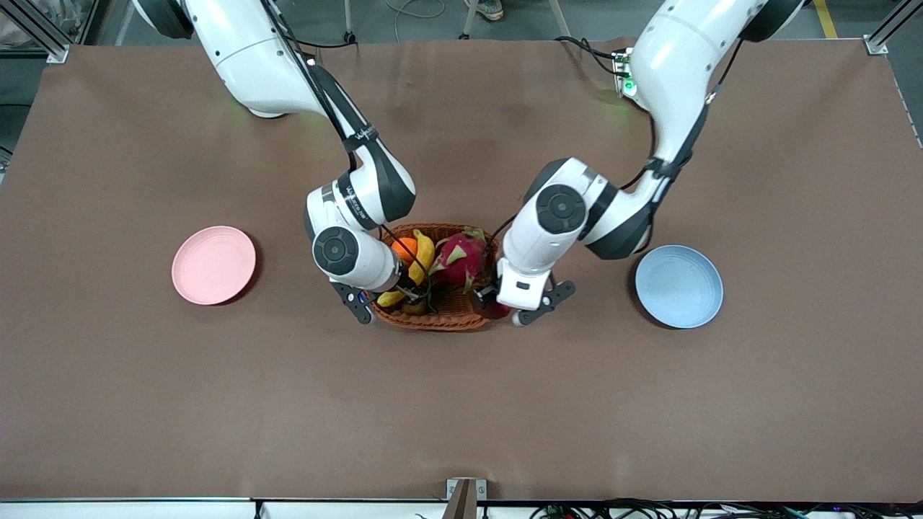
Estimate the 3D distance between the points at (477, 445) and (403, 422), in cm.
16.3
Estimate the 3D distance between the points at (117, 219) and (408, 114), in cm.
78.1
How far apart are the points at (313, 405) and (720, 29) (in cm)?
98.5
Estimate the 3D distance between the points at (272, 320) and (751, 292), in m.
1.110
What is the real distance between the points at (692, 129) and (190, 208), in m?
1.142
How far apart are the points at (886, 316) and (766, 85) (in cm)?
66.4
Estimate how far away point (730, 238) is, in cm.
114.8
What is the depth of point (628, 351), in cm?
105.7
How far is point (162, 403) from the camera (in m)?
1.035
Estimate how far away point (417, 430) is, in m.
1.009
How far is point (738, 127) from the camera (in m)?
1.261
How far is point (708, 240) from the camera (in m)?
1.150
